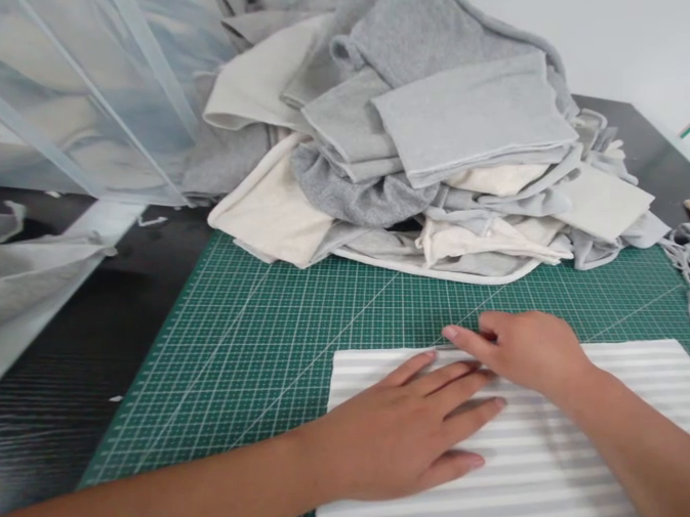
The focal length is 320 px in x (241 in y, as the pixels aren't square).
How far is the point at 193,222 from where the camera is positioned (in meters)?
0.448

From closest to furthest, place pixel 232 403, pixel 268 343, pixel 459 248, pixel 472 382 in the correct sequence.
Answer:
pixel 472 382 → pixel 232 403 → pixel 268 343 → pixel 459 248

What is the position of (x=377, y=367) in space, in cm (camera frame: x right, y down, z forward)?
(2.8, 13.1, 27.8)

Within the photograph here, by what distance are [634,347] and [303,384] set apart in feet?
1.139

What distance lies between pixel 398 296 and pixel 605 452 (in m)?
0.254

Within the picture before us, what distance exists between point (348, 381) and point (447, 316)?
12.8cm

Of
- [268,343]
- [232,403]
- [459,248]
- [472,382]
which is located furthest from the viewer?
[459,248]

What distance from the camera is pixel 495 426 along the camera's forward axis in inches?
8.69

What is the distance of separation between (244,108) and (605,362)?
1.674 ft

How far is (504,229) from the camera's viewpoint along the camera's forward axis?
341 mm

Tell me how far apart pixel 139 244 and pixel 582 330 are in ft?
1.656

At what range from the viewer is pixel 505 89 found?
1.104ft

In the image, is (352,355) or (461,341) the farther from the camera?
(352,355)

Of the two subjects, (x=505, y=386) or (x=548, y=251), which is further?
(x=548, y=251)

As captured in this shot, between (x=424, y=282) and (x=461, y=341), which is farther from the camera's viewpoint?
(x=424, y=282)

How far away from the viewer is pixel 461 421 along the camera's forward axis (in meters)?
0.209

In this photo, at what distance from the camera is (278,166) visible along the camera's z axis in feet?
1.221

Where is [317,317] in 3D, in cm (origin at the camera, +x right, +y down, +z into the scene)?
(-2.6, 7.9, 32.7)

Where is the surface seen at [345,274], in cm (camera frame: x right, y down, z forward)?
(0.2, 2.5, 36.8)

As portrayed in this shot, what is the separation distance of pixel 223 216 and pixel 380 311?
0.212 meters

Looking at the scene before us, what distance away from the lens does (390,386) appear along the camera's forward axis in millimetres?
242

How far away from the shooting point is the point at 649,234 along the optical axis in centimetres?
36.2

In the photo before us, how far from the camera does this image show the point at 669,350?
253 mm
